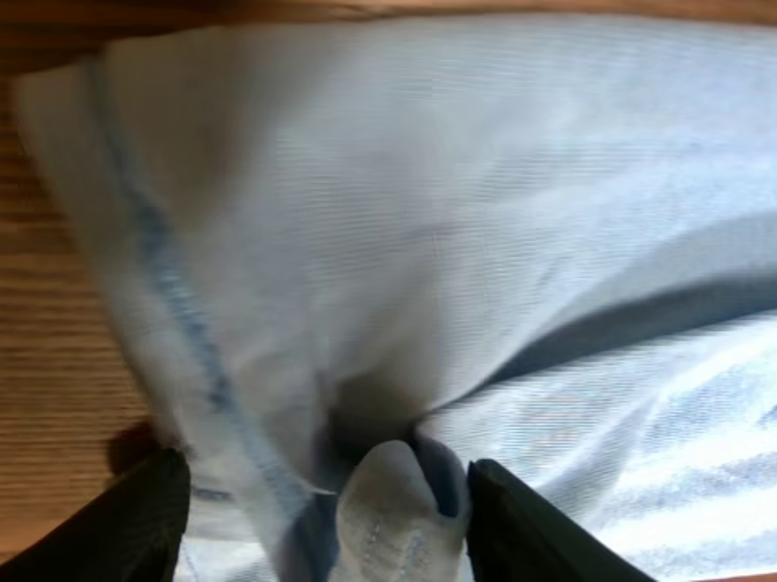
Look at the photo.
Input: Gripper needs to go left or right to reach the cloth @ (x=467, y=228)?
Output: right
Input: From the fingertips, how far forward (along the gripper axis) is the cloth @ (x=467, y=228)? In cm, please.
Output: 2.7 cm
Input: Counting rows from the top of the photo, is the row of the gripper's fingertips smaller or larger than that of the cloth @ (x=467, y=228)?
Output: larger
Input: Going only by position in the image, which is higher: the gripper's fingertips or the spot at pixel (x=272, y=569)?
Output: the gripper's fingertips
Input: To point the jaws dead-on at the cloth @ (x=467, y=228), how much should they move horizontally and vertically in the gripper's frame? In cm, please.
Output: 2.7 cm to the right, 3.8 cm up
